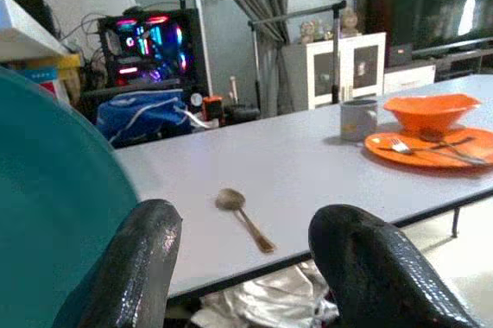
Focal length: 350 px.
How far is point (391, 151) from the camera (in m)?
0.645
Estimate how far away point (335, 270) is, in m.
0.087
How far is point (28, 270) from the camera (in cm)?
17.8
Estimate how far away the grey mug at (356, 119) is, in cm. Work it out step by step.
True size ≈ 7.5 cm
Endpoints: (340, 119), (377, 119)
Apparent size = 377 − 340 = 37 px
Distance = focal length × true size / apparent size = 350 × 7.5 / 37 = 70.9 cm
